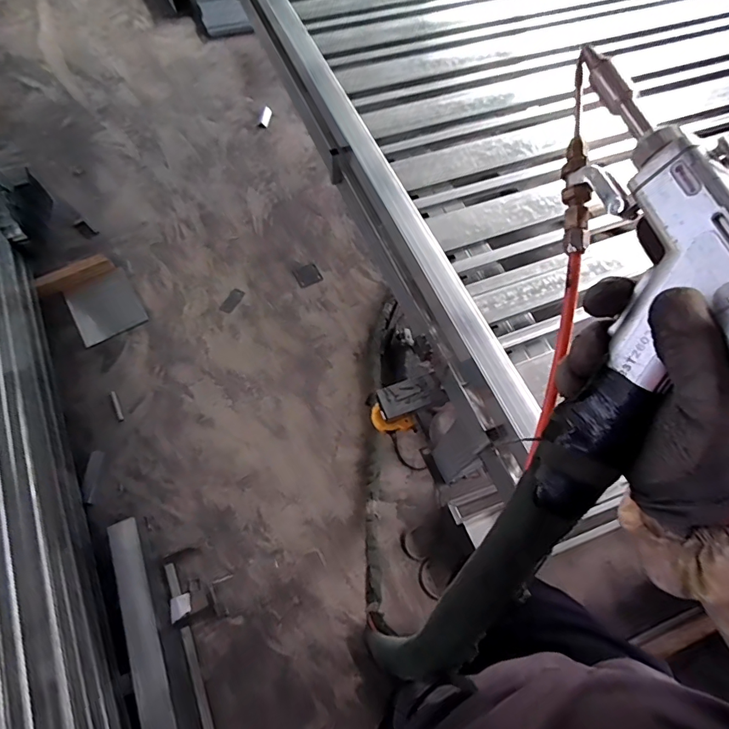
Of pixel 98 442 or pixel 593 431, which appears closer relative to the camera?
pixel 593 431

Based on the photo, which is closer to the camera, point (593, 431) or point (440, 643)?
point (593, 431)

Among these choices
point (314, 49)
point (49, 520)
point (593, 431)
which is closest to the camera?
point (593, 431)

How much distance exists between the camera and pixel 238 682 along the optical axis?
46.85 inches

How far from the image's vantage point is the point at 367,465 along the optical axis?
1469mm

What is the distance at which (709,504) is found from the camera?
226 mm

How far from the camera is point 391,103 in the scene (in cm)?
100.0

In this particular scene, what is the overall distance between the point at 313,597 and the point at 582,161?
1.322m

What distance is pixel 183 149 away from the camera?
2.192 m

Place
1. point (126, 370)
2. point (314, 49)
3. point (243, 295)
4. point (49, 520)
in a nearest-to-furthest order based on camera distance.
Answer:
point (314, 49)
point (49, 520)
point (126, 370)
point (243, 295)

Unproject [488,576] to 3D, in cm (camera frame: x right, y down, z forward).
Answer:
(9.1, 15.7, 31.9)

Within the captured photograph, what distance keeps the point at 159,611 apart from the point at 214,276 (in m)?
1.231

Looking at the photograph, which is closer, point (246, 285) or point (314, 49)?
point (314, 49)

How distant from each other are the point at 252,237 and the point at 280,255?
18.4 cm

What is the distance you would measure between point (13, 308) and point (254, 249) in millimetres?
895

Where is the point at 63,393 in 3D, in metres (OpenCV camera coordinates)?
(-1.025, 0.098, 1.473)

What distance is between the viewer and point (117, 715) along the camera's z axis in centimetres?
105.1

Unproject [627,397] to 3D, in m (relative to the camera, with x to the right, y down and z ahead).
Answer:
(0.144, 0.018, 0.237)

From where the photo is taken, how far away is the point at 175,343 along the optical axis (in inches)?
65.74

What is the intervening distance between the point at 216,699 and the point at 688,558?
53.65 inches

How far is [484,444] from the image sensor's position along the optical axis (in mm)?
712

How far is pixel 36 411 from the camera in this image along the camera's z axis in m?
1.303

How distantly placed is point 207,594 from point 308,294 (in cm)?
112.4
